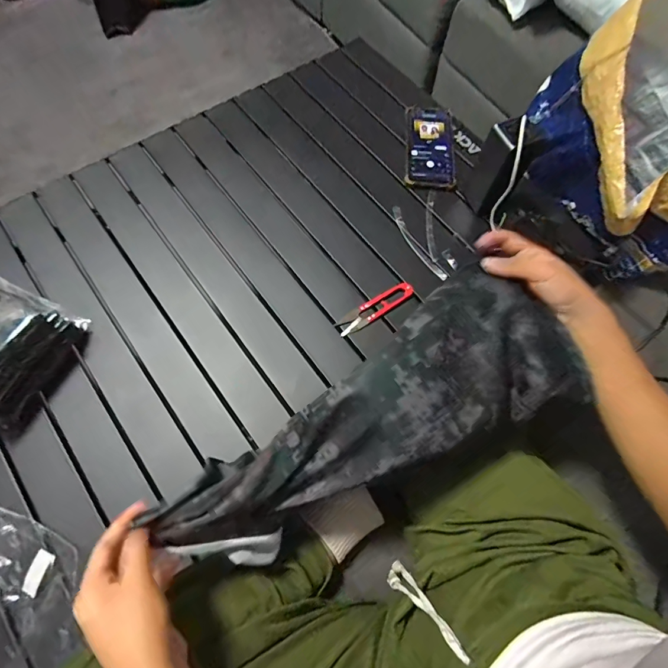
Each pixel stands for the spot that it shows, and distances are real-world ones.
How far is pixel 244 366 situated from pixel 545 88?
59.4 cm

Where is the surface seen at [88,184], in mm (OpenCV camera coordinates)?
(-379, -231, 621)

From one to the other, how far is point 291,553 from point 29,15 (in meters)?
1.91

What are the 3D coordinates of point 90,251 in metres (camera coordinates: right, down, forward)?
(-0.350, -0.118, 0.578)

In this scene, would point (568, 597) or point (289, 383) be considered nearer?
point (568, 597)

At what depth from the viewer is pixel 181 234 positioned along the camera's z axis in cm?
59.1

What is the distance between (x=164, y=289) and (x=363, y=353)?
29.0 cm

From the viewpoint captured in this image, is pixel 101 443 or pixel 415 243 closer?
pixel 101 443

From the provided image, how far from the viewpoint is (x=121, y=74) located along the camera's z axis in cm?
130.8

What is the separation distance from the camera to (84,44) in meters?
1.34

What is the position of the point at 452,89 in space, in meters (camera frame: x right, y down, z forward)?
(0.316, -0.653, 1.074)

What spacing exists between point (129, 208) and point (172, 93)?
3.124 ft

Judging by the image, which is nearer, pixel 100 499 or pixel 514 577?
pixel 514 577

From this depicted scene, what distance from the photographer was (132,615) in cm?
28.4

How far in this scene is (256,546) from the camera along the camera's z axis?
1.250 feet

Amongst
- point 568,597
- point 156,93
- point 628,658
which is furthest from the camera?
point 156,93

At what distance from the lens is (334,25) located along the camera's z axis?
1339 millimetres

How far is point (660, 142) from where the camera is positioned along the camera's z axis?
1.992 feet

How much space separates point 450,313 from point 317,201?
1.092ft

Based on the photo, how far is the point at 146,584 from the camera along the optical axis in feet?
0.97

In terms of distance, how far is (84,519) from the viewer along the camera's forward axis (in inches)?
17.14

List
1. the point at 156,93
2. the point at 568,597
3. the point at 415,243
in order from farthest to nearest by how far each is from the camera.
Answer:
the point at 156,93 → the point at 415,243 → the point at 568,597

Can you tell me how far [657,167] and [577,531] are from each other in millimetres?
575
